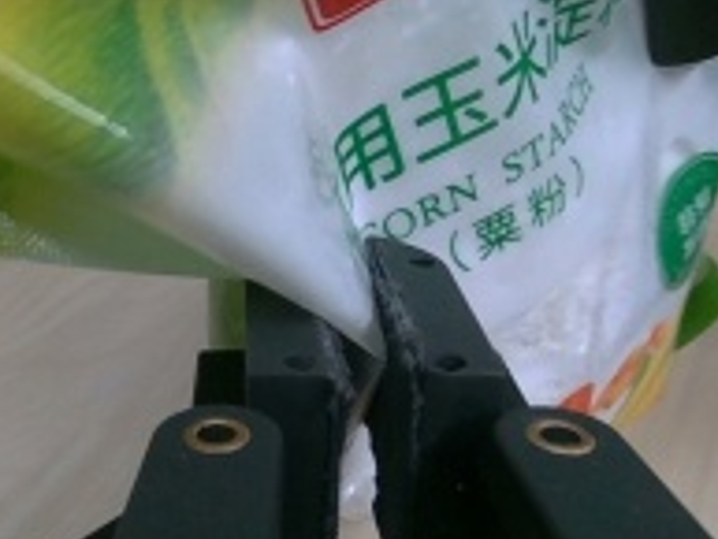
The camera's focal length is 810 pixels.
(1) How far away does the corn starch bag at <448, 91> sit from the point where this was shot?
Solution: Roughly 0.100m.
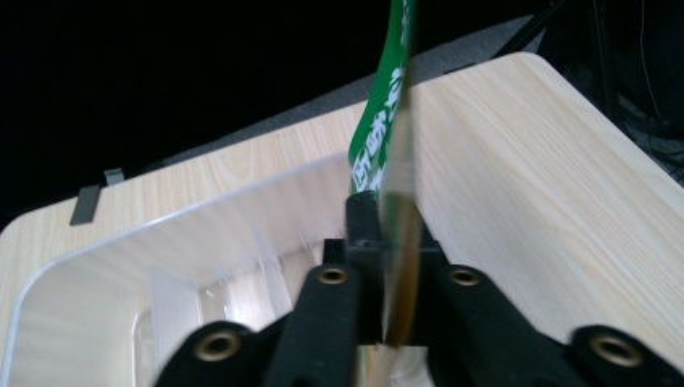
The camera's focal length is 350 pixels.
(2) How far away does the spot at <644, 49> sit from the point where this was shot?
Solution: Roughly 1.040m.
